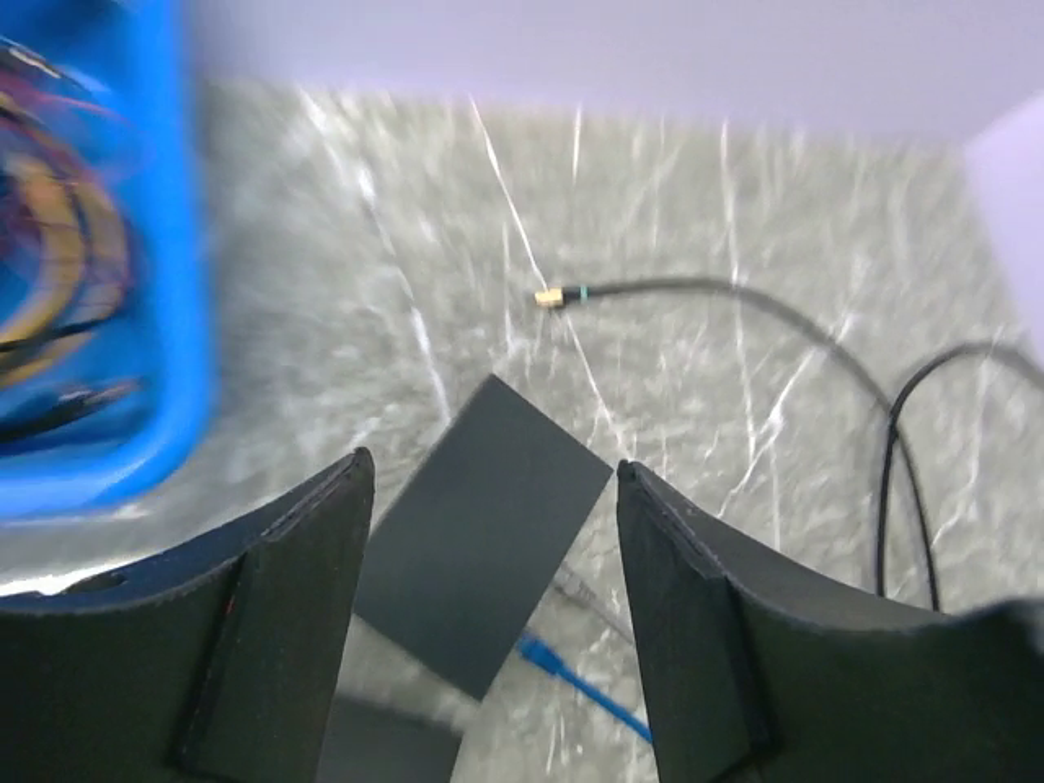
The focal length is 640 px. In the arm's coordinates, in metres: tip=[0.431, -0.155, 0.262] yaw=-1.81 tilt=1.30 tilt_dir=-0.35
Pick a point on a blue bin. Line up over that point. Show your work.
Blue bin: at (124, 48)
Where the gripper would land: (353, 582)
Gap right in the picture ≈ -0.141 m
Gap up in the picture ≈ 0.207 m
Picture right, in the arm's axes = (cos(yaw), sin(yaw)) = (cos(-1.81), sin(-1.81)) = (-0.237, -0.972)
Picture up, in the arm's axes = (-sin(yaw), cos(yaw)) = (0.972, -0.237)
Move = gap right × picture right + gap up × picture up = -0.141 × (-0.237, -0.972) + 0.207 × (0.972, -0.237) = (0.235, 0.088) m
New position = tip + move = (0.431, -0.155) + (0.235, 0.088) = (0.666, -0.067) m
Length of the move = √(0.235² + 0.088²) = 0.251 m
Lined up before moving (within 0.02 m)? 0.251 ≥ 0.02, so no
